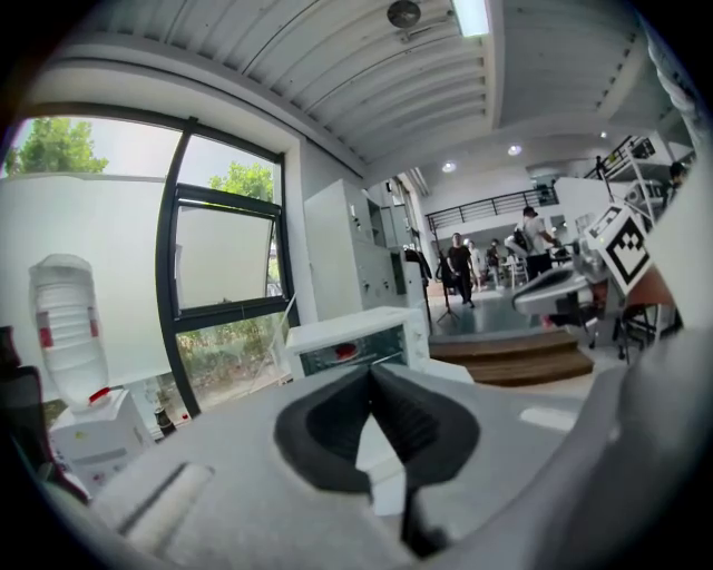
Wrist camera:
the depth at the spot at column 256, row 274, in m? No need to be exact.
1.3m.
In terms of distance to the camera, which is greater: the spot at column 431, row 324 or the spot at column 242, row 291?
The spot at column 431, row 324.
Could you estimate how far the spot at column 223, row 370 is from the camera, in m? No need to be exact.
0.9m.
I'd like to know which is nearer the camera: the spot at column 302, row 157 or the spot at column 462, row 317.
The spot at column 302, row 157.
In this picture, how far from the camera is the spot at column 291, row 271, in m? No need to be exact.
1.3m.
